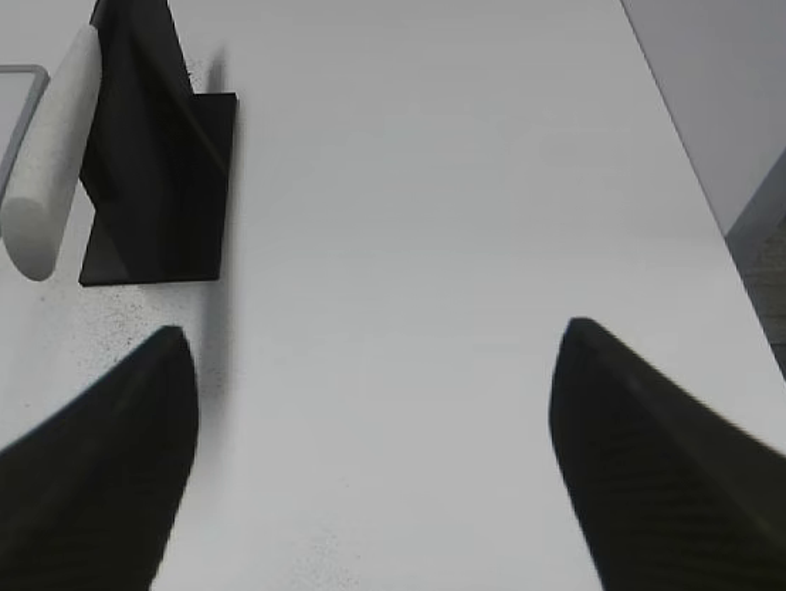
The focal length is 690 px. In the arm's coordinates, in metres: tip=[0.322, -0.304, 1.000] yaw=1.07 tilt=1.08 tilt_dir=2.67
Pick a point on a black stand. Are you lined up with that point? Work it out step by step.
Black stand: pixel (158, 161)
Where the gripper would land if lowered straight down: below the image
Offset right in the image ≈ -0.127 m
Offset up in the image ≈ 0.219 m
Image right, in the arm's axes = (cos(yaw), sin(yaw)) = (cos(1.07), sin(1.07)) = (0.480, 0.877)
Image up, in the arm's axes = (-sin(yaw), cos(yaw)) = (-0.877, 0.480)
Move = offset right * image right + offset up * image up = -0.127 * (0.480, 0.877) + 0.219 * (-0.877, 0.480) = (-0.253, -0.006) m
New position = tip + move = (0.322, -0.304) + (-0.253, -0.006) = (0.069, -0.310) m
Distance to move = sqrt((-0.253)^2 + (-0.006)^2) = 0.253 m
Lined up (within 0.02 m)? 0.253 >= 0.02, so no
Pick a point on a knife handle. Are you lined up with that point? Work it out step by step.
Knife handle: pixel (47, 166)
Where the gripper would land if lowered straight down: below the image
Offset right in the image ≈ -0.124 m
Offset up in the image ≈ 0.127 m
Image right, in the arm's axes = (cos(yaw), sin(yaw)) = (cos(1.07), sin(1.07)) = (0.480, 0.877)
Image up, in the arm's axes = (-sin(yaw), cos(yaw)) = (-0.877, 0.480)
Move = offset right * image right + offset up * image up = -0.124 * (0.480, 0.877) + 0.127 * (-0.877, 0.480) = (-0.171, -0.048) m
New position = tip + move = (0.322, -0.304) + (-0.171, -0.048) = (0.151, -0.352) m
Distance to move = sqrt((-0.171)^2 + (-0.048)^2) = 0.178 m
Lined up (within 0.02 m)? 0.178 >= 0.02, so no
